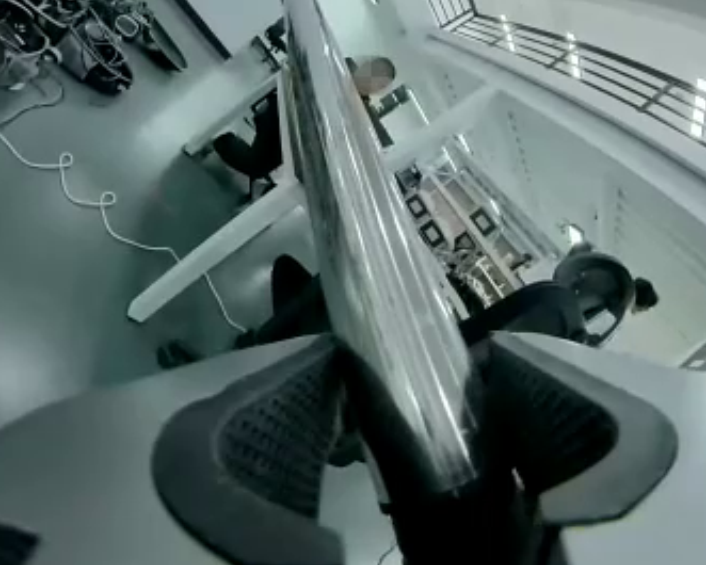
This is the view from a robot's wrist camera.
camera to the surface at (611, 248) distance pls
No need to be exact. 3.2 meters
What distance is the surface at (222, 154) from the camera at? No need to be exact. 1.7 meters
How far does the surface at (675, 33) lie from the point of view of this shot? No need to be exact. 1.9 meters
Let me know the depth of the surface at (570, 26). No need to be exact. 3.4 meters
Can you tell if the surface at (589, 312) is closer to the camera than the surface at (668, 18)? Return a boolean. True
